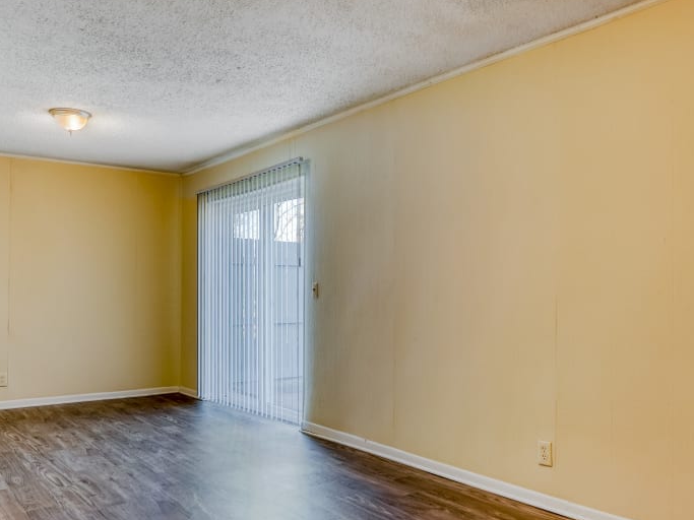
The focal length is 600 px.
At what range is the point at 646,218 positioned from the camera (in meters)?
2.65

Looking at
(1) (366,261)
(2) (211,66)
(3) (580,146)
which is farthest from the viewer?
(1) (366,261)

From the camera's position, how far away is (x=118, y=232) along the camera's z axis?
646cm

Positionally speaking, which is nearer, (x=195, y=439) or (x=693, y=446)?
(x=693, y=446)

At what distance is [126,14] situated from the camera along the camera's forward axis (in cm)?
291

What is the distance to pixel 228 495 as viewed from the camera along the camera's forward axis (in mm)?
3243

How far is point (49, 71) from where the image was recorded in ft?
12.0

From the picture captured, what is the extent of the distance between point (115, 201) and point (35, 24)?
3.60 metres

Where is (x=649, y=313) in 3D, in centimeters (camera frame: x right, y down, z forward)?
(135, 24, 262)

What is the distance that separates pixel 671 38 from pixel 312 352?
3.18 metres

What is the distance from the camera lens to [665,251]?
8.46 ft

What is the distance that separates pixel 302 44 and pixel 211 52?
1.72 feet

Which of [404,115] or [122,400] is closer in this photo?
[404,115]

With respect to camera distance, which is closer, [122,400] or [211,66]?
[211,66]

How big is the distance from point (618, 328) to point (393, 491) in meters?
1.49

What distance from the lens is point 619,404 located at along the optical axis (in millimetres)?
2707

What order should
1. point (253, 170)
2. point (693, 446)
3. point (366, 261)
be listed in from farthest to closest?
point (253, 170), point (366, 261), point (693, 446)

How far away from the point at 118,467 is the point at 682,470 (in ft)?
10.4

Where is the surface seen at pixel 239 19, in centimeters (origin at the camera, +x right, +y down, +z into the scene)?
(-52, -117, 296)

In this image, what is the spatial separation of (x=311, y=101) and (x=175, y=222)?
3.16 meters

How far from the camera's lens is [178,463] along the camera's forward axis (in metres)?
3.85

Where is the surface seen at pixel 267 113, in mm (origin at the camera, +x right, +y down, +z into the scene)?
(-591, -1097, 4523)

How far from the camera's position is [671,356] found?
8.31 ft
